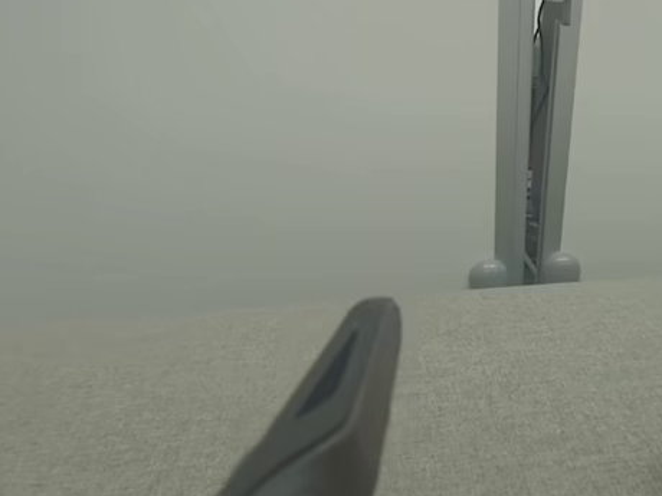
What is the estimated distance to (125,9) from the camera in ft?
2.071

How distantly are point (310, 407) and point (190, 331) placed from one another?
33.3 cm

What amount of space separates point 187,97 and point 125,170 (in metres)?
0.089

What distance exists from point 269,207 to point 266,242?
1.40 inches

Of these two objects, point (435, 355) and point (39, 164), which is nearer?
point (435, 355)

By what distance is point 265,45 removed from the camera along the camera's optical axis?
63.3 centimetres

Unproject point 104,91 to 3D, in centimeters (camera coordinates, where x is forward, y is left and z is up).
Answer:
(66.3, 17.9, 13.0)

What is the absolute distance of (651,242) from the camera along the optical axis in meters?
0.695

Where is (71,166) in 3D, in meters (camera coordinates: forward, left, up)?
(0.697, 0.214, 0.071)

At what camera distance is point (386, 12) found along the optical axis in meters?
0.612

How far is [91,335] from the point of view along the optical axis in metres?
0.418

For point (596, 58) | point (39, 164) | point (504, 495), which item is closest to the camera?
point (504, 495)

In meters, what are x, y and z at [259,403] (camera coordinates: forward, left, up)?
(0.331, 0.030, -0.068)

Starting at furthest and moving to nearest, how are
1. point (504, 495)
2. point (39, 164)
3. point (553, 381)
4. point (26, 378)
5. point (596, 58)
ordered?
point (39, 164)
point (596, 58)
point (26, 378)
point (553, 381)
point (504, 495)

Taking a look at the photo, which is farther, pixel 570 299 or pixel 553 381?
pixel 570 299

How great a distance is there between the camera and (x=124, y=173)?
0.695m

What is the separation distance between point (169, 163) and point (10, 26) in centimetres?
15.1

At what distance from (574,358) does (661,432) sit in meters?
0.067

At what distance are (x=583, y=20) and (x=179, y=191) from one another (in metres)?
0.394

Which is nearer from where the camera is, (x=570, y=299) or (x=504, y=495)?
(x=504, y=495)

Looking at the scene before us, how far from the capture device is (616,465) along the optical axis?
0.837 ft

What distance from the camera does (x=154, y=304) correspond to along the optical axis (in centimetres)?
74.9

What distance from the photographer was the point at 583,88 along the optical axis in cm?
63.4
